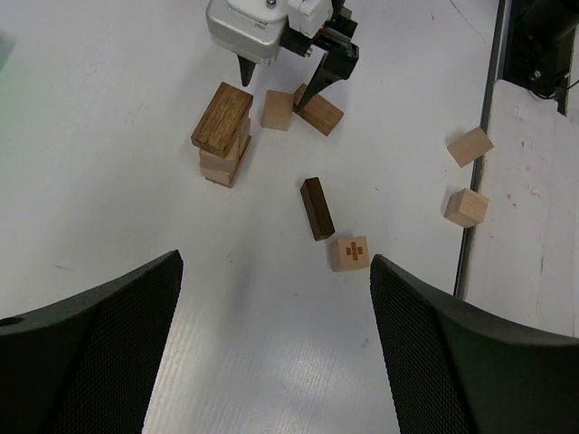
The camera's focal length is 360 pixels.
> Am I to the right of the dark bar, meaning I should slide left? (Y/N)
N
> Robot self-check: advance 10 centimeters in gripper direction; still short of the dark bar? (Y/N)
Y
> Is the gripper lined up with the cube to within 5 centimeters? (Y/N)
N
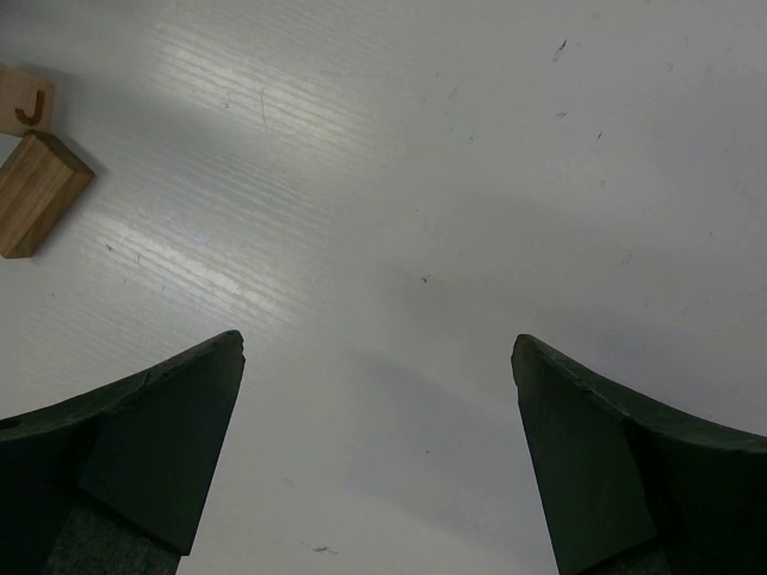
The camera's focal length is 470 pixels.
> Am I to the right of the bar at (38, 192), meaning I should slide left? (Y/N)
Y
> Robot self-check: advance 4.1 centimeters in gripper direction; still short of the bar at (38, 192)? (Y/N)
Y
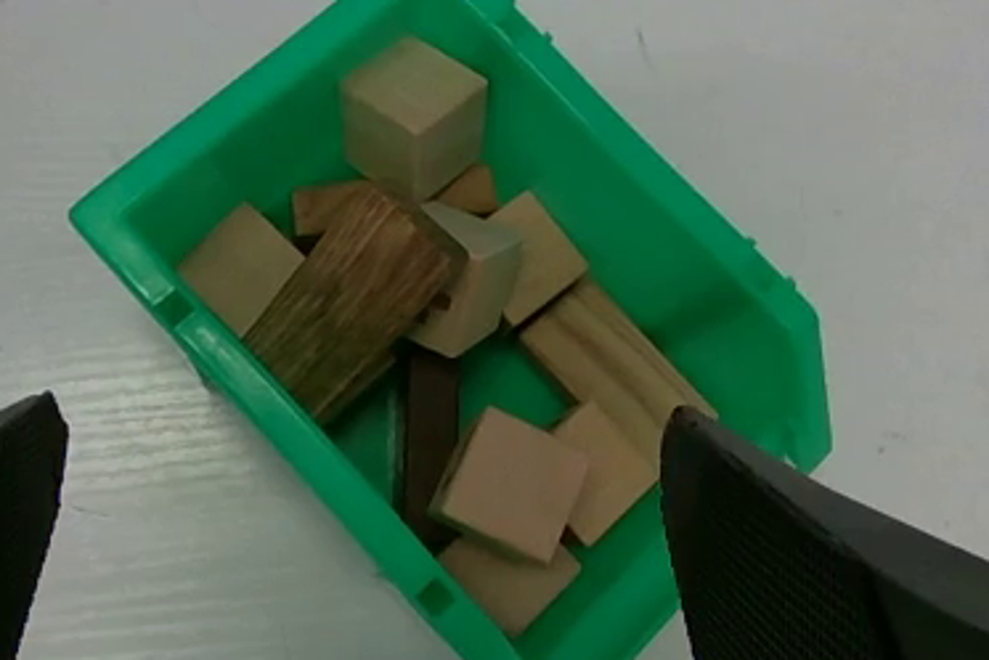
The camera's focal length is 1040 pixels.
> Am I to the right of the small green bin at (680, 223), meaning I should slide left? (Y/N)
N
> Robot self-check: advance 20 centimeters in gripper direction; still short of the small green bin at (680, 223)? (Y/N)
N
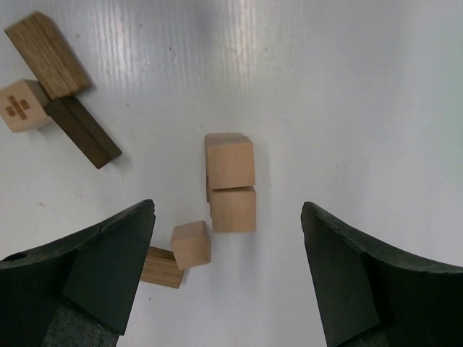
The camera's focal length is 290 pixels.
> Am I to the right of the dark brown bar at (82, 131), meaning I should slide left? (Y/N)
Y
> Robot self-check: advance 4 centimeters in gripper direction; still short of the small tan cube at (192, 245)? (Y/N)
N
